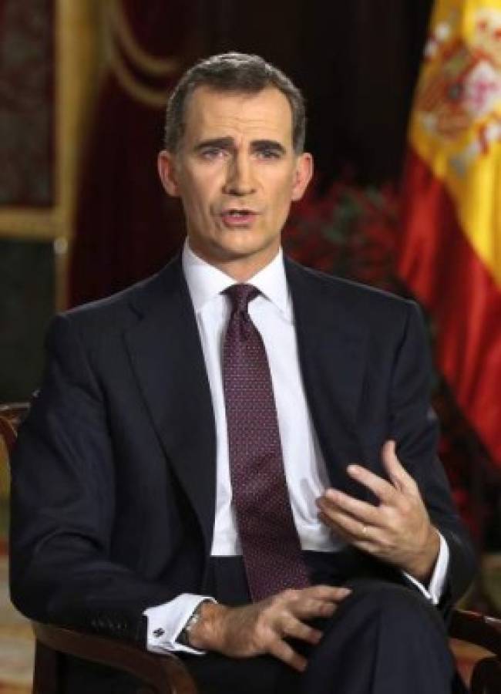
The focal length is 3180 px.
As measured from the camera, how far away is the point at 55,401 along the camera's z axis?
5.33 metres

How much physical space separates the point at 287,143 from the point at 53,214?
9.66 m

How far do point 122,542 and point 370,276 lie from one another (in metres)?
6.14

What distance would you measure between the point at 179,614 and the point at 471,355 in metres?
5.05

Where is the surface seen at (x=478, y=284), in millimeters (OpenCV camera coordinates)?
(705, -192, 9836)

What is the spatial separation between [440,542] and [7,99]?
1036cm

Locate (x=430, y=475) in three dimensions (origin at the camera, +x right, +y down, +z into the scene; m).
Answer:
(0.31, 0.22, 5.52)

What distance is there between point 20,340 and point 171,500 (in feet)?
33.6

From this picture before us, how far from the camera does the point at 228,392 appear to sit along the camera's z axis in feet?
18.1

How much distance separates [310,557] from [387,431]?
29 centimetres

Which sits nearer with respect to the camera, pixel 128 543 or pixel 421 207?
pixel 128 543

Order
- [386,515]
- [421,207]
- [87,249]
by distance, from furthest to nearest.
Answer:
1. [87,249]
2. [421,207]
3. [386,515]

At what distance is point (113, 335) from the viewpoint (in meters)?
5.50

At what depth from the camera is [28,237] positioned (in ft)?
50.6

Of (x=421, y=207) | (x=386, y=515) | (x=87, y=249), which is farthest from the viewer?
(x=87, y=249)

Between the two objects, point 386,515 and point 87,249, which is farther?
point 87,249

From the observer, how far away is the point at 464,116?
383 inches

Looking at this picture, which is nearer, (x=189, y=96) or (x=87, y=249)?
(x=189, y=96)

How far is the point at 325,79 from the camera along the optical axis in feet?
42.8

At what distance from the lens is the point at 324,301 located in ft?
18.9

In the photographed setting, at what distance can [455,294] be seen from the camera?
9898mm

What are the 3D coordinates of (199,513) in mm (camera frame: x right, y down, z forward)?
(-84, 273, 5227)

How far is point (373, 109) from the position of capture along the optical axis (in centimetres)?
1287
